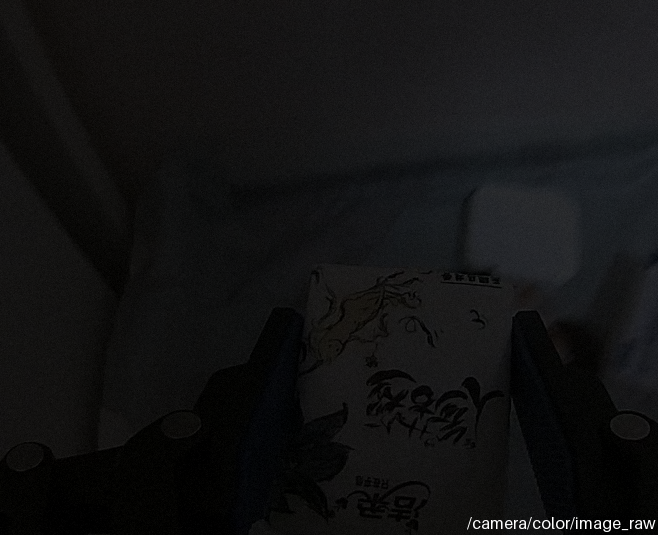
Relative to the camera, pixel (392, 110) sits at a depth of 27.8 cm.
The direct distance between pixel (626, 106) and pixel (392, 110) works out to 14.6 cm.
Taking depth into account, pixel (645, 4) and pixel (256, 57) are 20.3 cm apart.
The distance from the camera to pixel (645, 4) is 22.2 cm.
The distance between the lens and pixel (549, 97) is 27.5 cm.
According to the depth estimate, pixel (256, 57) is 24.6 cm from the camera.
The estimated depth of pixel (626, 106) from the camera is 28.2 cm.
